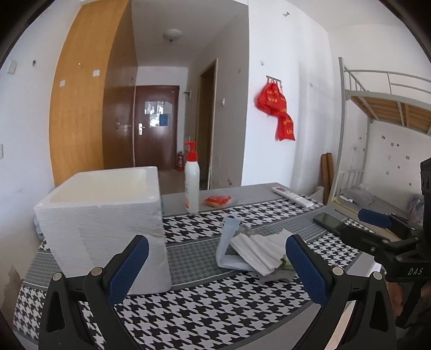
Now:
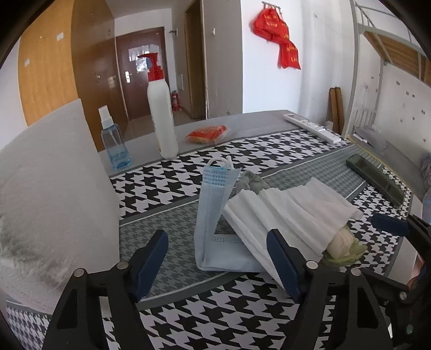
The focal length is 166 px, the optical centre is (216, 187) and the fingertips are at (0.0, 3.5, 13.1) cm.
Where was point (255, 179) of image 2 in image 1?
[248, 229]
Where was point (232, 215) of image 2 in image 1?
[235, 244]
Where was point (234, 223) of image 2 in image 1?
[237, 247]
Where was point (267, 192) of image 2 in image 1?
[254, 236]
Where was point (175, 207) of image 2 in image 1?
[200, 241]
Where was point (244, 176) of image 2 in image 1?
[241, 226]
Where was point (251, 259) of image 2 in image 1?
[245, 264]
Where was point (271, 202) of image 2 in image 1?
[256, 241]
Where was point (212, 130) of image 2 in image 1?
[222, 198]
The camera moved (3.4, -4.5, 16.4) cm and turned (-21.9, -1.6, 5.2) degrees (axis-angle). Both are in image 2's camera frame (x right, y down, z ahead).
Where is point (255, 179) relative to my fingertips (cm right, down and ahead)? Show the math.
Match in image 1: (248, 229)
Lens distortion: too large to triangulate
Depth ≈ 22.1 cm
Right of the camera = (x − centre x) × depth ÷ focal length = (255 − 216) × 22.1 ÷ 166 = 5.2 cm
Down from the camera = (y − centre y) × depth ÷ focal length = (179 − 187) × 22.1 ÷ 166 = -1.1 cm
From the fingertips = (right, down, depth) − fingertips = (5.2, -1.1, 22.1) − (0.0, 3.5, 13.1) = (5.2, -4.6, 9.0) cm
Would closing now pinch that exact spot? no
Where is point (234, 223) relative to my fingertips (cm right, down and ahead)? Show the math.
Match in image 1: (237, 247)
Lens distortion: too large to triangulate
Depth ≈ 16.1 cm
Right of the camera = (x − centre x) × depth ÷ focal length = (234 − 216) × 16.1 ÷ 166 = 1.7 cm
Down from the camera = (y − centre y) × depth ÷ focal length = (223 − 187) × 16.1 ÷ 166 = 3.5 cm
From the fingertips = (right, down, depth) − fingertips = (1.7, 3.5, 16.1) − (0.0, 3.5, 13.1) = (1.7, 0.0, 3.0) cm
Would closing now pinch that exact spot? no
